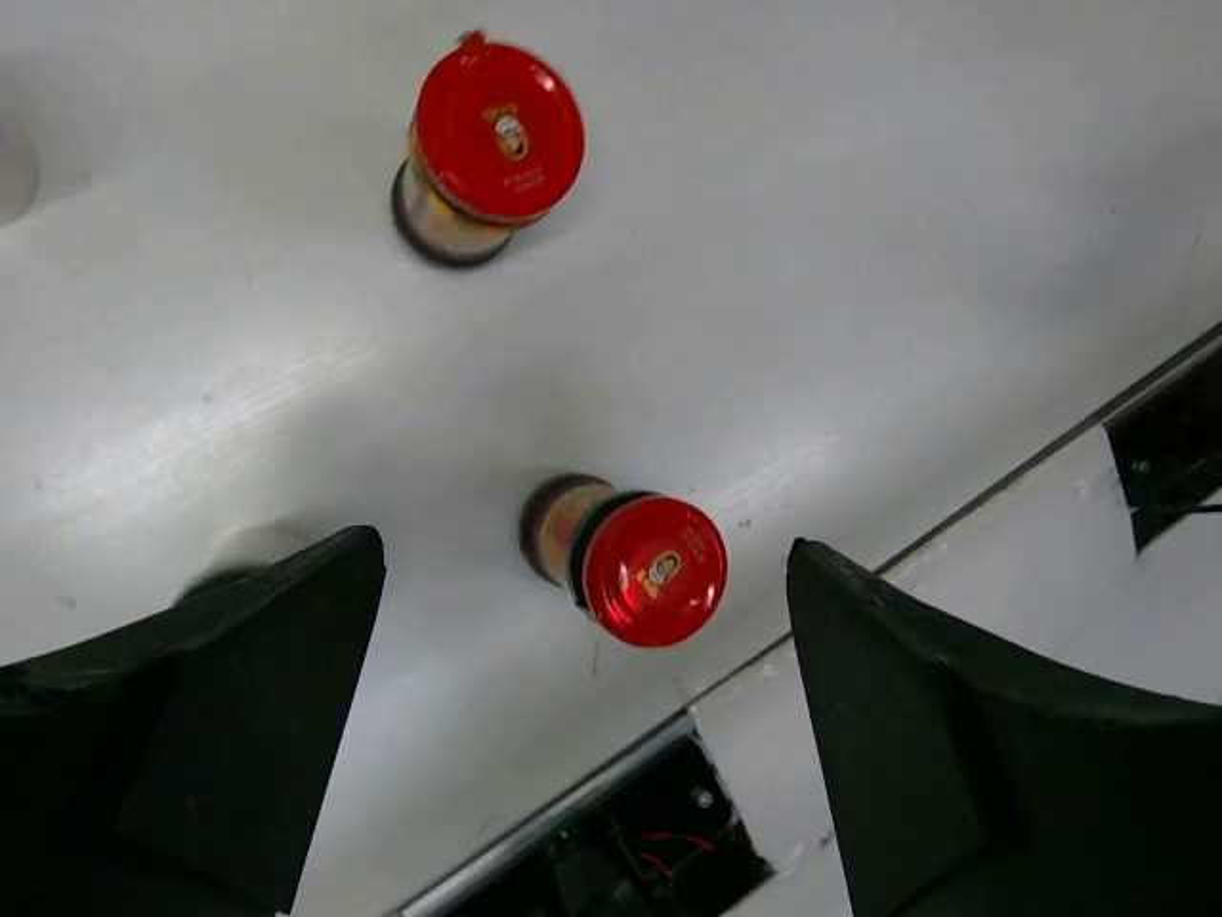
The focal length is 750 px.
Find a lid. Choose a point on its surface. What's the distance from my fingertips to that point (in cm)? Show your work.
Where the fingertips would meet: at (580, 549), depth ≈ 14.9 cm
Lid: at (499, 119), depth ≈ 29.1 cm
Ahead = object depth − fingertip depth = 29.1 − 14.9 = 14.2 cm
Right of the fingertips ≈ -3.7 cm
Down from the fingertips ≈ -15.1 cm
Total distance = √(ahead² + right² + down²) = √(14.2² + (-3.7)² + (-15.1)²) = 21.1 cm
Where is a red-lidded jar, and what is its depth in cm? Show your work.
Pixel: (638, 554)
Opposite edges: (603, 627), (638, 492)
Apparent size = √((638 − 603)² + (627 − 492)²) = 139 px
Actual size ≈ 6.0 cm
Distance from the camera = focal length × actual size ÷ apparent size = 750 × 6.0 ÷ 139 = 32.4 cm
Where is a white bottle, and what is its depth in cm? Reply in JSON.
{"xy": [14, 201], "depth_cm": 34.0}
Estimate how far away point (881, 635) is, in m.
0.10
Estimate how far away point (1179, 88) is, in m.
0.60
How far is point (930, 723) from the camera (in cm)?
8.3
